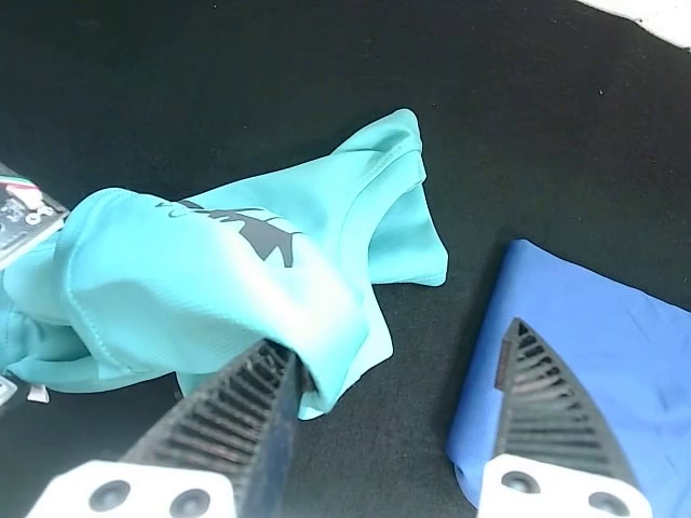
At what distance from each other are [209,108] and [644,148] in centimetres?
28.2

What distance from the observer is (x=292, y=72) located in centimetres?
31.1

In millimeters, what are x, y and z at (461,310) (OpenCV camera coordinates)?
(74, 36, 299)

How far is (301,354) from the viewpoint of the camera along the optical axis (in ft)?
0.379

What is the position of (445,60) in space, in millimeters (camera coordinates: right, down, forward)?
(69, -124, 320)

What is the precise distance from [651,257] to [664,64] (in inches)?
5.31

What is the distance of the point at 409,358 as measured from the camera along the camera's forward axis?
0.953ft

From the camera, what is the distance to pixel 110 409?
27.3 centimetres

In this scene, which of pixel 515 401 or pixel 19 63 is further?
pixel 19 63

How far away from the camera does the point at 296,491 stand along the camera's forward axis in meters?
0.274

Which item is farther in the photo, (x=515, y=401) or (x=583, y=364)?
(x=583, y=364)

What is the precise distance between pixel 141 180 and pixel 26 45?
0.110 meters

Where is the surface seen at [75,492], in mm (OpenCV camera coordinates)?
(-40, 36, 74)

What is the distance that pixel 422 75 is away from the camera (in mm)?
318

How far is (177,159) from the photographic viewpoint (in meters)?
0.298

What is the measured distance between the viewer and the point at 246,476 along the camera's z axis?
0.084 meters

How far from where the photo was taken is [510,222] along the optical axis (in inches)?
12.17

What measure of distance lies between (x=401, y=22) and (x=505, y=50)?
0.235 feet

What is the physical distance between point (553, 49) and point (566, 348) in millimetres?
196

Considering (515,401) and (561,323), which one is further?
(561,323)
